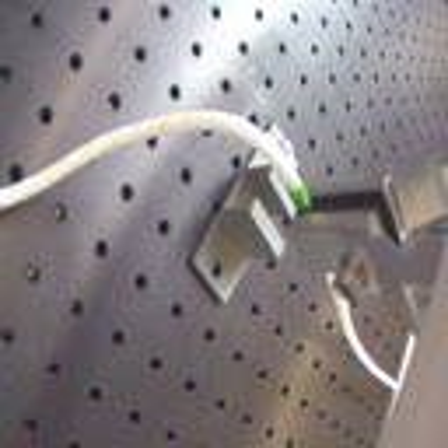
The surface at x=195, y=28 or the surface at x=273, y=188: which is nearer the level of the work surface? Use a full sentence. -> Of the surface at x=195, y=28 and the surface at x=273, y=188, the surface at x=195, y=28 is lower.
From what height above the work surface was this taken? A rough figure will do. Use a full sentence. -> The lens's height over the work surface is 7 inches.
